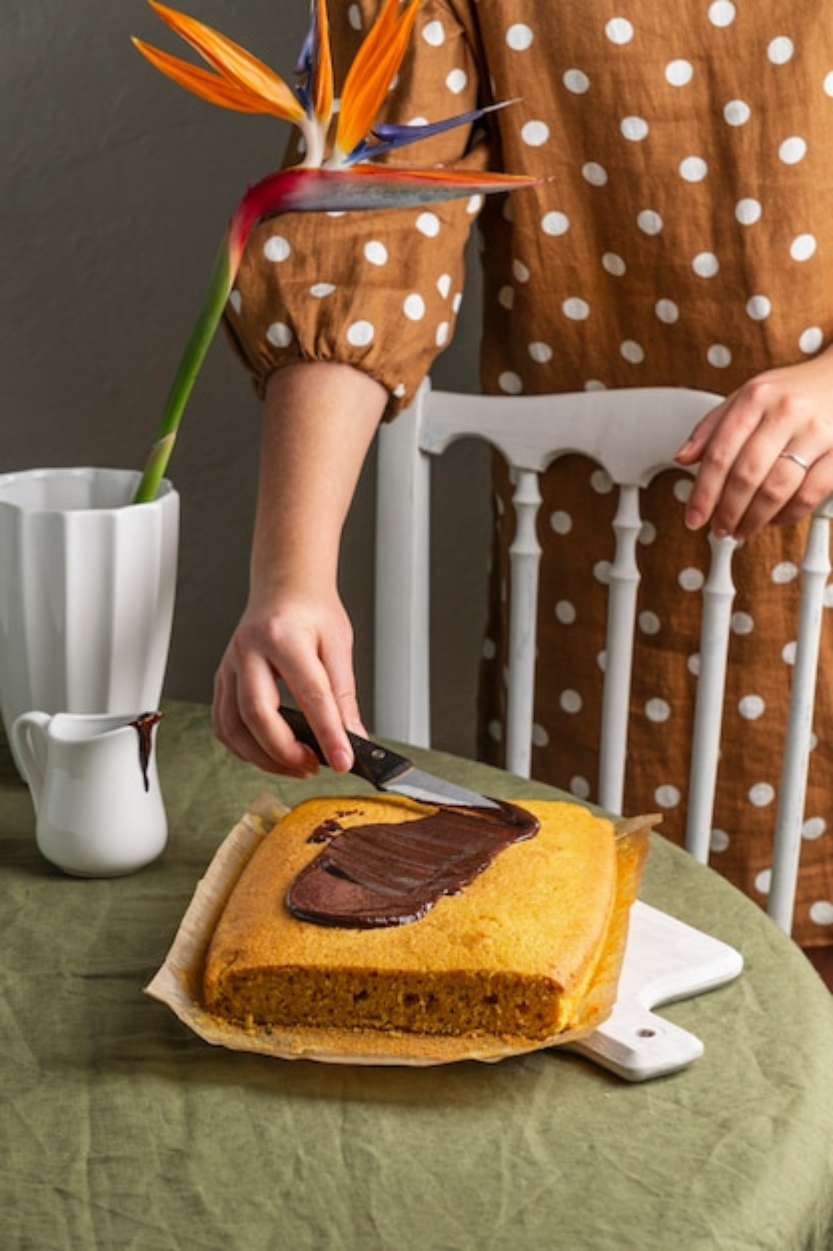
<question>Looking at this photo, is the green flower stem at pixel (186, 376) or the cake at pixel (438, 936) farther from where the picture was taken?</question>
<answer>The green flower stem.</answer>
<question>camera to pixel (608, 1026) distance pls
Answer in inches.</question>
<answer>51.9 in.</answer>
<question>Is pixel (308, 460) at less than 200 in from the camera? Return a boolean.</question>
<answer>True</answer>
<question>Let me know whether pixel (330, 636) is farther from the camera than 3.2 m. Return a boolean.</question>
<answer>False</answer>
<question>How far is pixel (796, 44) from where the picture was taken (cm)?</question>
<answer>177.5 cm.</answer>
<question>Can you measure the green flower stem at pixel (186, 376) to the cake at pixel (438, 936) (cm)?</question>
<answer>43.9 cm.</answer>
